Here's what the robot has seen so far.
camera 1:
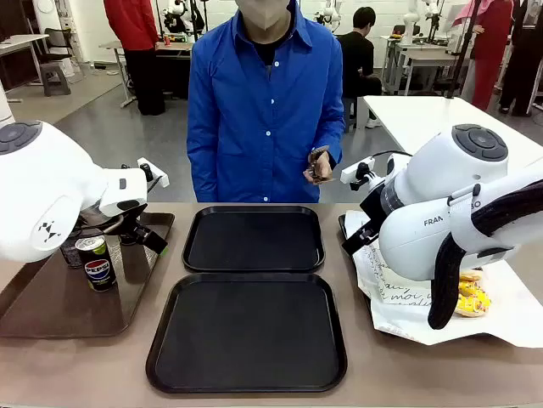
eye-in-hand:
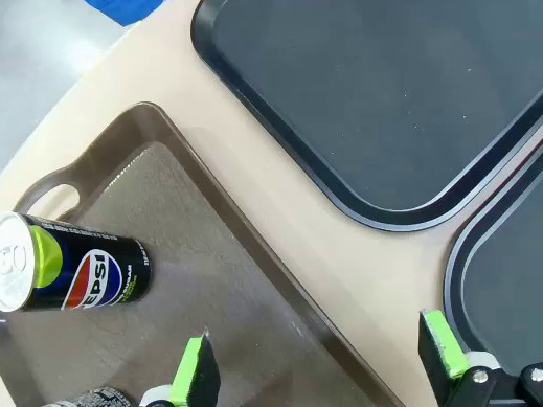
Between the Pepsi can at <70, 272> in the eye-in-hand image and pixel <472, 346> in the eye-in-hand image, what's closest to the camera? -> The Pepsi can at <70, 272> in the eye-in-hand image, by the look of it.
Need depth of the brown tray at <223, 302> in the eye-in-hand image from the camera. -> Approximately 249mm.
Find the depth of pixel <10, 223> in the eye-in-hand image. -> Roughly 162mm from the viewpoint.
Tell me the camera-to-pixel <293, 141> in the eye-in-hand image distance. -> Roughly 254mm from the viewpoint.
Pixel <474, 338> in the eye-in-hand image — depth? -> The camera is 208mm from pixel <474, 338> in the eye-in-hand image.
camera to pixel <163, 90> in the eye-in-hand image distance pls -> Roughly 289mm.
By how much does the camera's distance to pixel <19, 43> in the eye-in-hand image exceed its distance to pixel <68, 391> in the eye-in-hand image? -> I'd say 1030mm.
